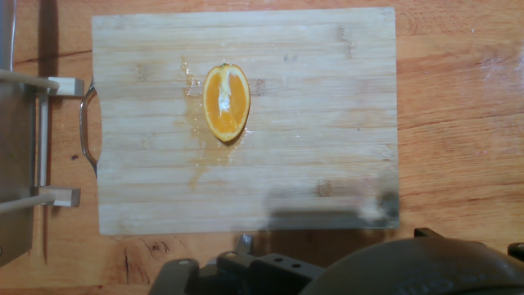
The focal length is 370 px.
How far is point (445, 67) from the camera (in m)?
0.42
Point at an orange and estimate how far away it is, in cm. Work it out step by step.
Position in the image: (226, 95)
Endpoints: (226, 63), (226, 142)
Span in pixels = 142 − 63 = 79 px
Physical span ≈ 7.9 cm
Distance from the camera = focal length × physical span / span in pixels = 370 × 7.9 / 79 = 37.0 cm
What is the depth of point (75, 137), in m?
0.43
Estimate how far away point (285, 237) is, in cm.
42.1
